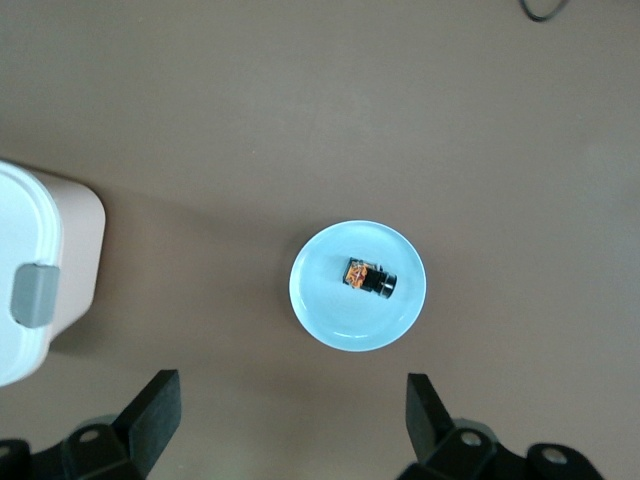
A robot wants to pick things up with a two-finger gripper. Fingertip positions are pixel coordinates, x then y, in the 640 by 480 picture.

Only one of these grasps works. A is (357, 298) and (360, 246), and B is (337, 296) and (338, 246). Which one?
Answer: A

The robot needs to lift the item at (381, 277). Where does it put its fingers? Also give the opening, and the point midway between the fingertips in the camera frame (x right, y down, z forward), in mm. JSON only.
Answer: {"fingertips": [[363, 293], [374, 254]], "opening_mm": 56, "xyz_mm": [62, 45, 524]}

